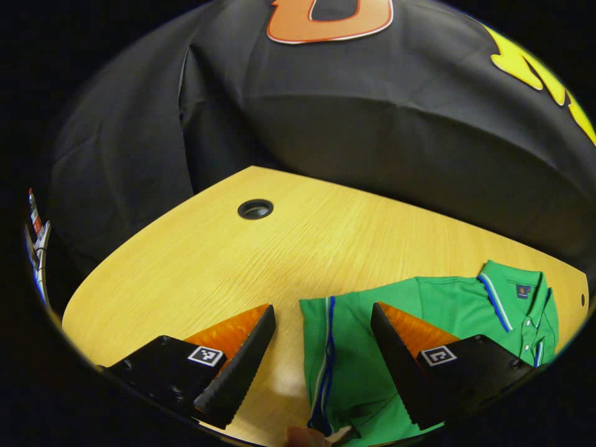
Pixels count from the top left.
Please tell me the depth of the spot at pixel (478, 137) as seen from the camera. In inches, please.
Estimated at 6.8 in.
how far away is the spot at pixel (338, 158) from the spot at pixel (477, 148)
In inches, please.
9.6 in
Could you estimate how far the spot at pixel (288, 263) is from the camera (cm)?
Its depth is about 21.3 cm.
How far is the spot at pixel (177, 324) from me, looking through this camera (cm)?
Roughly 14.2 cm from the viewpoint.
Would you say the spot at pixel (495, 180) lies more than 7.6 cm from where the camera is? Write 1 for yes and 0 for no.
1
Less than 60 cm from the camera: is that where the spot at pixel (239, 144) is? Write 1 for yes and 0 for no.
1
